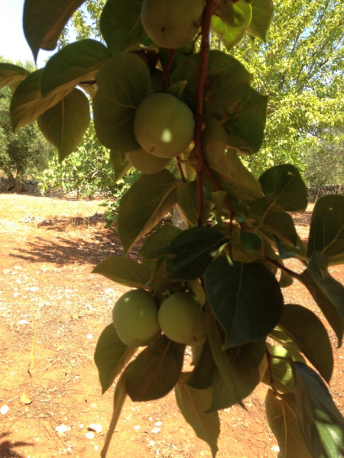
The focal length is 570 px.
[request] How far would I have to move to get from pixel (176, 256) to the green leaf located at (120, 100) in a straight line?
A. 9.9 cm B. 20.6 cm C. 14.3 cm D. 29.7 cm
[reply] C
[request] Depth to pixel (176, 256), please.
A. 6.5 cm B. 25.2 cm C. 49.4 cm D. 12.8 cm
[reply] C
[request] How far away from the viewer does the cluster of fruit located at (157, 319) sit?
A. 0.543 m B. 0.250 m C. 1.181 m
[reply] A
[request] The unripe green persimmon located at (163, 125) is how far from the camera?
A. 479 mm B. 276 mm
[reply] A
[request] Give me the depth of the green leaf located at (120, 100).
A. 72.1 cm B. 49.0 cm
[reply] B
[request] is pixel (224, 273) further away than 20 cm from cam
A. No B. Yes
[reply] B
